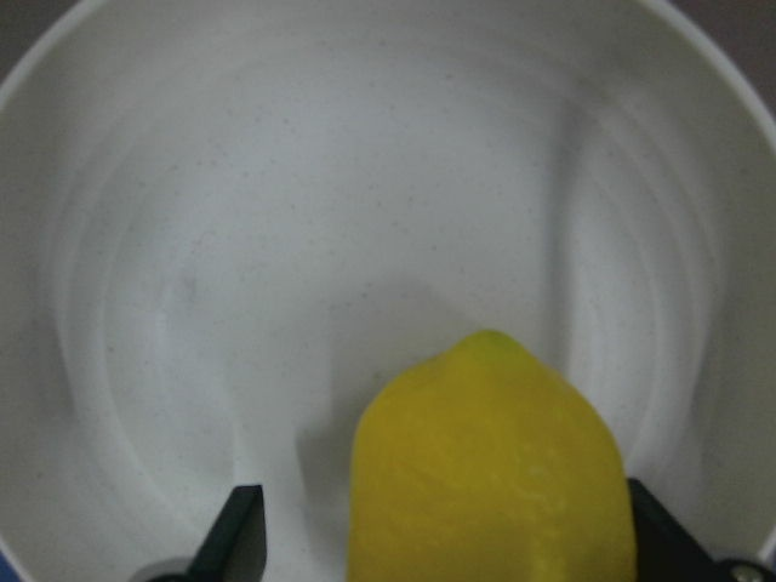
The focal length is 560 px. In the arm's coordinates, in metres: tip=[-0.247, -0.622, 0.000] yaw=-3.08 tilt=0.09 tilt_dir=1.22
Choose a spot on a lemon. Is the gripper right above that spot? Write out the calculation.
Lemon: at (490, 474)
Spot straight below the gripper: (431, 494)
Offset right in the picture ≈ 0.007 m
Offset up in the picture ≈ 0.039 m
Picture right, in the arm's axes = (cos(yaw), sin(yaw)) = (cos(-3.08), sin(-3.08)) = (-0.998, -0.062)
Picture up, in the arm's axes = (-sin(yaw), cos(yaw)) = (0.062, -0.998)
Move = offset right · picture right + offset up · picture up = 0.007 · (-0.998, -0.062) + 0.039 · (0.062, -0.998) = (-0.005, -0.039) m
Goal = tip + move = (-0.247, -0.622) + (-0.005, -0.039) = (-0.252, -0.661) m
Length of the move = √((-0.005)² + (-0.039)²) = 0.039 m
Lined up (within 0.02 m)? 0.039 ≥ 0.02, so no
